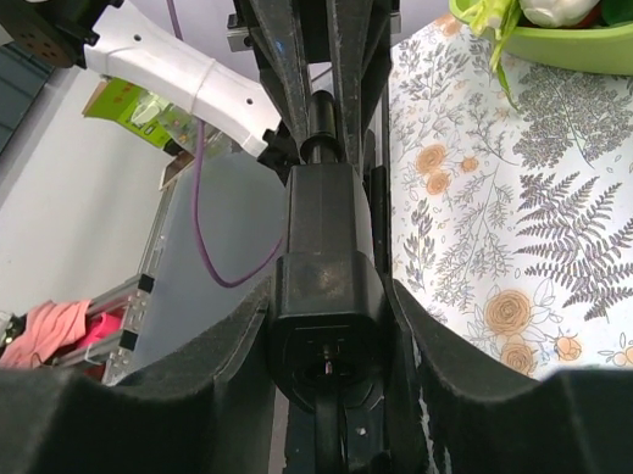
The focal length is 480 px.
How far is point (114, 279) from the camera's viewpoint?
239.1 cm

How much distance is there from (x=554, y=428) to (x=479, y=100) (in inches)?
21.55

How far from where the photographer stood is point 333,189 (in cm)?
13.2

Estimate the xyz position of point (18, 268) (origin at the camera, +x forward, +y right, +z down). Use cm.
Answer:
(214.8, -130.4, 13.8)

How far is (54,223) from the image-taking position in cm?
225.6

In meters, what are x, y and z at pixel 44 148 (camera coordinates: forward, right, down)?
(2.281, -1.276, -0.419)

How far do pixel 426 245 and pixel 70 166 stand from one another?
2.289 m

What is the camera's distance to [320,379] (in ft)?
0.352

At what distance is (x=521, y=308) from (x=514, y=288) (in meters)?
0.020

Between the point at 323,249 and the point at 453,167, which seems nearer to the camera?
the point at 323,249

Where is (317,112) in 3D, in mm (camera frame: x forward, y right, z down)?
(167, 0, -43)

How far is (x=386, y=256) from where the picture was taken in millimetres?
516

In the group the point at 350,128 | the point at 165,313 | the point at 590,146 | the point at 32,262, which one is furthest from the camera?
the point at 32,262

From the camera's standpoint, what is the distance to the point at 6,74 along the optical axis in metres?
2.262

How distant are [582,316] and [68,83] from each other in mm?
2637

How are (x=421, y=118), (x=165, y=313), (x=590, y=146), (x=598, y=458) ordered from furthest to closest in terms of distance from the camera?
(x=165, y=313)
(x=421, y=118)
(x=590, y=146)
(x=598, y=458)

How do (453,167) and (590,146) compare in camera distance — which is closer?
(590,146)

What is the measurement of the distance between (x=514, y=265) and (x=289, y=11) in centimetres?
32.3

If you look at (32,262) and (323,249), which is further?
(32,262)

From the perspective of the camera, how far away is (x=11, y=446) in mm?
33

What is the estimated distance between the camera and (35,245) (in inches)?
86.59

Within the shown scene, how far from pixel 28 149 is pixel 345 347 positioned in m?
2.555

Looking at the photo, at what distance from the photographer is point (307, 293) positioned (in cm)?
10.7
